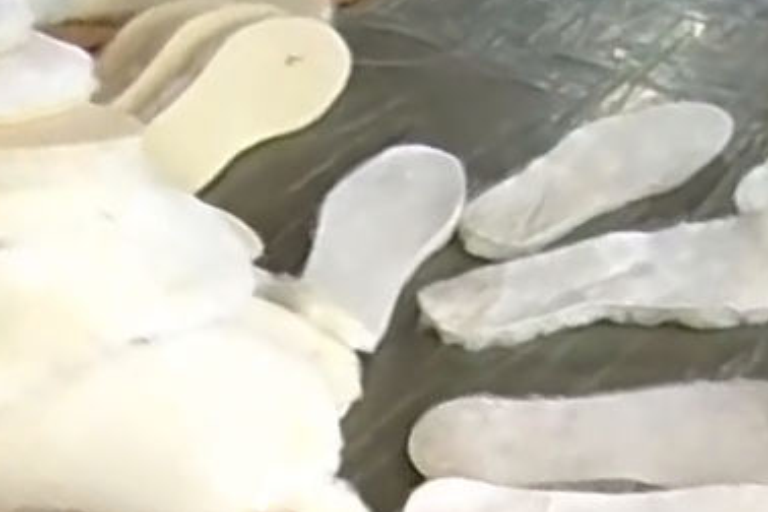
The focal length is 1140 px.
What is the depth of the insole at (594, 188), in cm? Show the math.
Opposite edges: (458, 235), (729, 113)
Real span: about 22.9 cm
Span in pixels = sqrt((729 - 458)^2 + (235 - 113)^2) = 297 px
Depth = focal length * real span / span in pixels = 1140 * 22.9 / 297 = 87.9 cm
